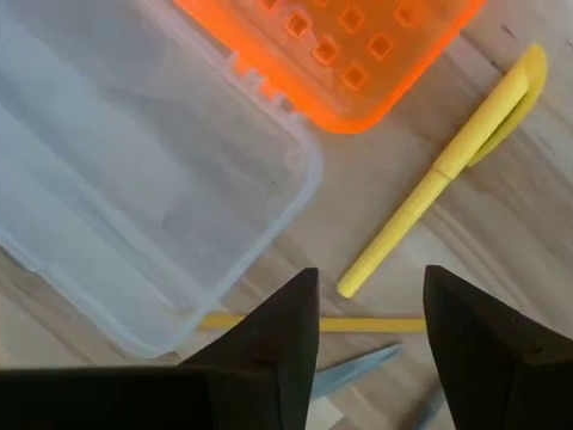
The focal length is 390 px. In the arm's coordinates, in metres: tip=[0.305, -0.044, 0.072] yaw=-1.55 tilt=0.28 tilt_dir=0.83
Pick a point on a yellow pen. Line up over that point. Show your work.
Yellow pen: at (444, 178)
Where the gripper would land: (389, 228)
Offset right in the picture ~ 0.024 m
Offset up in the picture ~ 0.023 m
Picture right, in the arm's axes = (cos(yaw), sin(yaw)) = (cos(-1.55), sin(-1.55)) = (0.021, -1.000)
Picture up, in the arm's axes = (-sin(yaw), cos(yaw)) = (1.000, 0.021)
Move = offset right * picture right + offset up * picture up = 0.024 * (0.021, -1.000) + 0.023 * (1.000, 0.021) = (0.024, -0.024) m
Goal = tip + move = (0.305, -0.044) + (0.024, -0.024) = (0.329, -0.068) m
Distance to move = sqrt(0.024**2 + (-0.024)**2) = 0.034 m
Lined up before moving (within 0.02 m)? 0.034 >= 0.02, so no
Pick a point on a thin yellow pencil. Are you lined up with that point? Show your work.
Thin yellow pencil: at (362, 325)
Where the gripper would land: (389, 228)
Offset right in the picture ~ -0.013 m
Offset up in the picture ~ -0.052 m
Picture right, in the arm's axes = (cos(yaw), sin(yaw)) = (cos(-1.55), sin(-1.55)) = (0.021, -1.000)
Picture up, in the arm's axes = (-sin(yaw), cos(yaw)) = (1.000, 0.021)
Move = offset right * picture right + offset up * picture up = -0.013 * (0.021, -1.000) + (-0.052) * (1.000, 0.021) = (-0.052, 0.012) m
Goal = tip + move = (0.305, -0.044) + (-0.052, 0.012) = (0.253, -0.032) m
Distance to move = sqrt((-0.052)**2 + 0.012**2) = 0.053 m
Lined up (within 0.02 m)? 0.053 >= 0.02, so no
